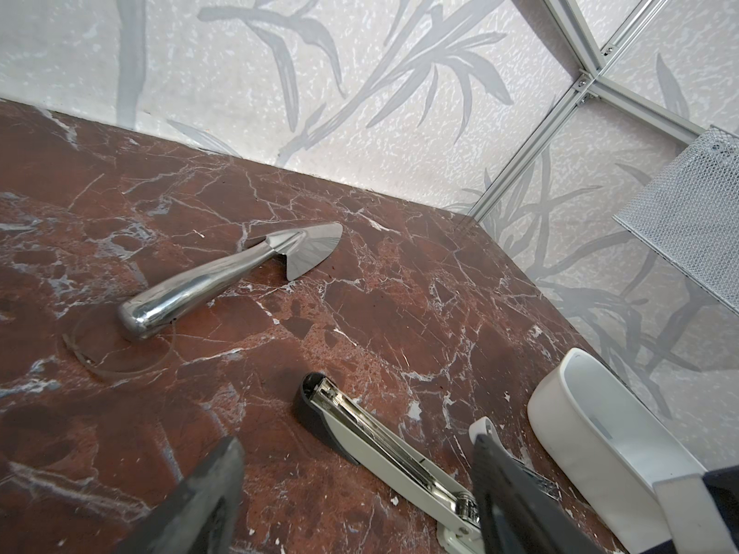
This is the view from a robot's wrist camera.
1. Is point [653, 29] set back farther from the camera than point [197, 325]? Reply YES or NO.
YES
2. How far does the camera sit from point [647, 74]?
66.1 centimeters
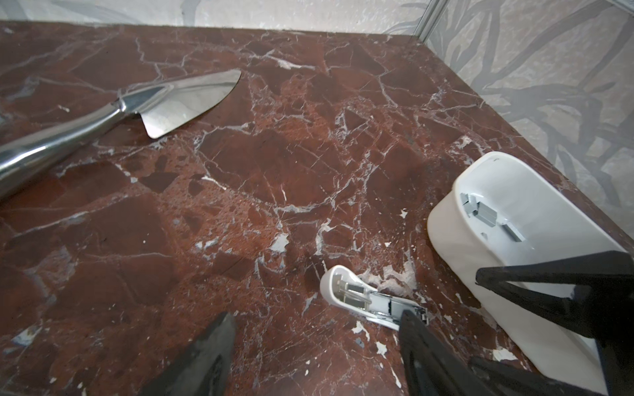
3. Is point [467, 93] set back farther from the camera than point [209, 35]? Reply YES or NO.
YES
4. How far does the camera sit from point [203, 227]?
20.5 centimeters
